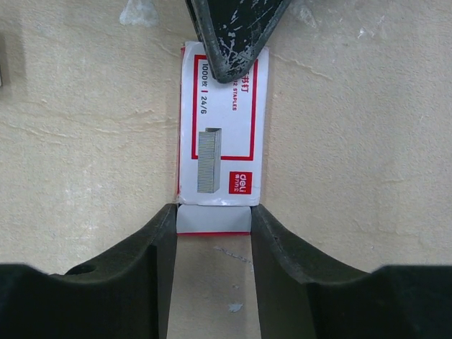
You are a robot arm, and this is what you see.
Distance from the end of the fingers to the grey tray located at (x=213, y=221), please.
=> 0.007 metres
